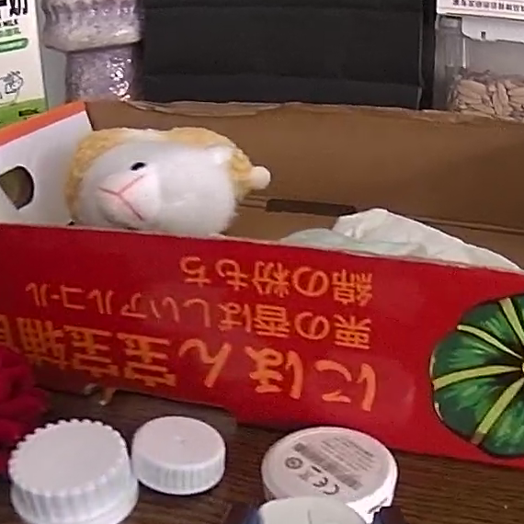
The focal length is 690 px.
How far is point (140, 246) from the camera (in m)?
0.203
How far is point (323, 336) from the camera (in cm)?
20.6
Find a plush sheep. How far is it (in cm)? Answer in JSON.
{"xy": [154, 185], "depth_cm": 26.5}
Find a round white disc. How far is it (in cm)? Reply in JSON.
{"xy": [325, 464], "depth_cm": 20.5}
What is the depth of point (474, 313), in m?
0.189
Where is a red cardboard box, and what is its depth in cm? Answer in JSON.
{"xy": [221, 331], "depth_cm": 21.4}
